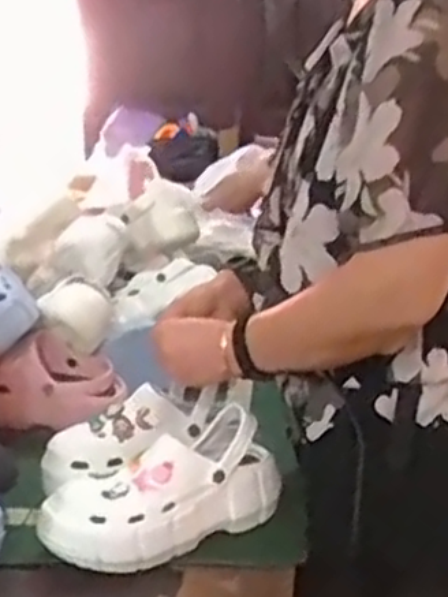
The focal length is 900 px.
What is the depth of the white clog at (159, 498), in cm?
100.5
